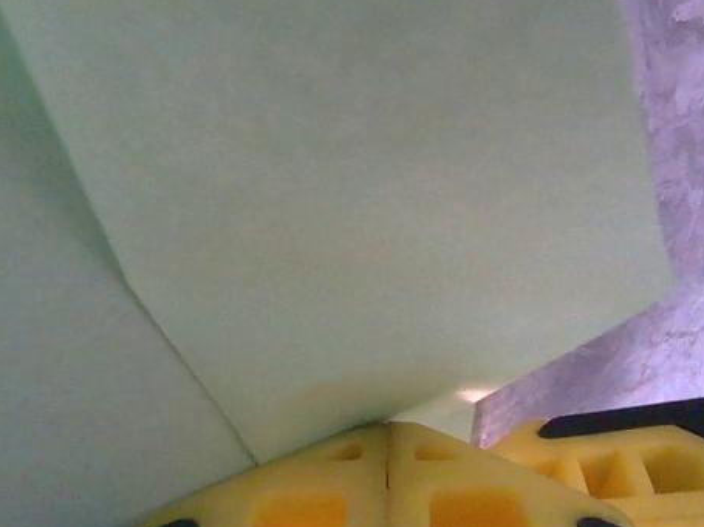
camera to point 435,368 distance pls
[A] 5.2 inches
[B] 2.5 inches
[C] 7.4 inches
[D] 3.6 inches
[D] 3.6 inches
camera to point 684,261 distance pls
[A] 1.6 inches
[B] 0.8 inches
[C] 3.4 inches
[D] 7.0 inches
[D] 7.0 inches
camera to point 398,197 distance pls
[A] 1.5 inches
[B] 5.3 inches
[C] 2.8 inches
[C] 2.8 inches
camera to point 225,524 distance pls
[A] 0.6 inches
[B] 1.2 inches
[C] 2.5 inches
[C] 2.5 inches
camera to point 562,490 distance pls
[A] 1.6 inches
[B] 8.2 inches
[C] 2.7 inches
[D] 4.7 inches
[C] 2.7 inches
camera to point 10,353 distance pls
[A] 3.1 inches
[B] 0.9 inches
[C] 2.0 inches
[D] 1.3 inches
[C] 2.0 inches
